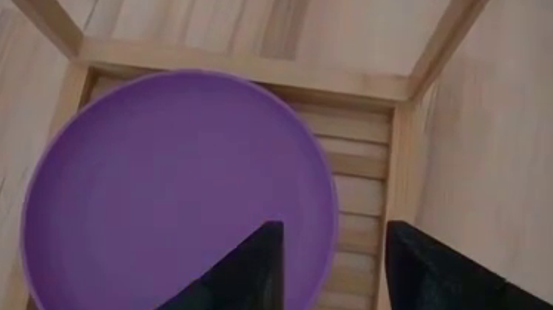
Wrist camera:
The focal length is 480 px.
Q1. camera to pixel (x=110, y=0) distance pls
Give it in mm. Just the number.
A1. 390

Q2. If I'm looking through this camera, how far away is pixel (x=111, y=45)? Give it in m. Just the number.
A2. 0.352

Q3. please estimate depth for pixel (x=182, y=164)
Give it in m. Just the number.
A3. 0.331

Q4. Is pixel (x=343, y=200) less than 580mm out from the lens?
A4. Yes

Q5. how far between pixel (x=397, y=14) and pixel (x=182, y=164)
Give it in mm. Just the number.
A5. 206

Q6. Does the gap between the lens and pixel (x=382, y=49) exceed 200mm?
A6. Yes

